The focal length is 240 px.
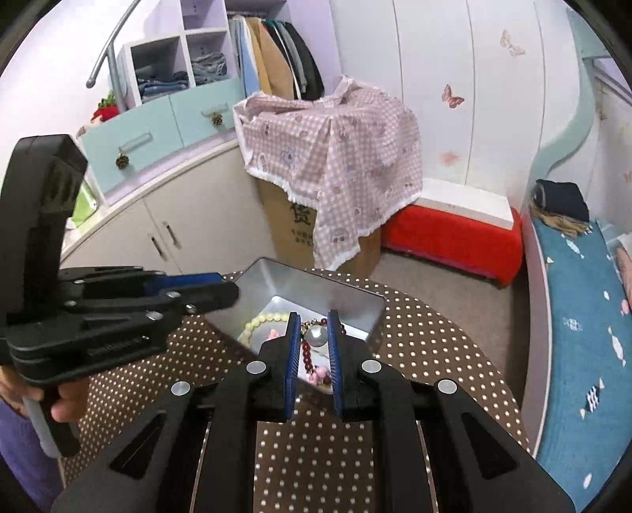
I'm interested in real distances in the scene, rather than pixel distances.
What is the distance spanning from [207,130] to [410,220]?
105.3 cm

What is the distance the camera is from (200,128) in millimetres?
833

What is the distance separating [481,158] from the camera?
1.018 meters

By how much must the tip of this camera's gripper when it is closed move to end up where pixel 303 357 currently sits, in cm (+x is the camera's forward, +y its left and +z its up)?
(10.5, 0.9, -5.9)

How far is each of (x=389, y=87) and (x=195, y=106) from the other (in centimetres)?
101.7

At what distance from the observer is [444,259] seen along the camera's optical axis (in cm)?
117.5

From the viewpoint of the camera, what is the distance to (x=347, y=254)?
870 mm

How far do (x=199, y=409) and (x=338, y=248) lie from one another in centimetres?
79.5

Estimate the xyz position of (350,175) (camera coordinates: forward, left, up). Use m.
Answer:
(0.783, -0.134, 0.298)

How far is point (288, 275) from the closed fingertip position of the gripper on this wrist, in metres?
0.131

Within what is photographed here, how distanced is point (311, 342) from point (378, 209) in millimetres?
878

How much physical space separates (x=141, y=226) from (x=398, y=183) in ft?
3.607

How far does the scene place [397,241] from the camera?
1288mm

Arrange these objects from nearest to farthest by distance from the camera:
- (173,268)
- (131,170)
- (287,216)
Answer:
1. (131,170)
2. (173,268)
3. (287,216)

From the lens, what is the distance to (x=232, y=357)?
247 millimetres

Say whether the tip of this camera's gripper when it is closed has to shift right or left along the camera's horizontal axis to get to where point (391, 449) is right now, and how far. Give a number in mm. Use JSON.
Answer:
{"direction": "right", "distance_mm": 18}

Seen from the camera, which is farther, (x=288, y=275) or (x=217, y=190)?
(x=217, y=190)

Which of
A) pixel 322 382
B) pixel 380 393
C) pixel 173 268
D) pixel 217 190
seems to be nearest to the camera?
pixel 380 393

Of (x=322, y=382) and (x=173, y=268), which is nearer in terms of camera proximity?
(x=322, y=382)

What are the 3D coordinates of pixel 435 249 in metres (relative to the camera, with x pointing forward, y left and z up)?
(1.171, -0.655, 0.071)

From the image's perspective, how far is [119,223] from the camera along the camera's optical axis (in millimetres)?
609

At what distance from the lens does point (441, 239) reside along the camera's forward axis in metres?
1.113

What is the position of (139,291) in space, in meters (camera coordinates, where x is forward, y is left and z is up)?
(0.136, 0.117, -0.020)

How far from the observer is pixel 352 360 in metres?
0.086

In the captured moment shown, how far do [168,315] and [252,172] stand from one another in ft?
3.059

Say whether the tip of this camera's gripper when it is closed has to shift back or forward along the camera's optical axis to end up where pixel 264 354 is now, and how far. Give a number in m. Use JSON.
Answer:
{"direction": "back", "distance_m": 0.037}

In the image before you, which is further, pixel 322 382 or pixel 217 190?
pixel 217 190
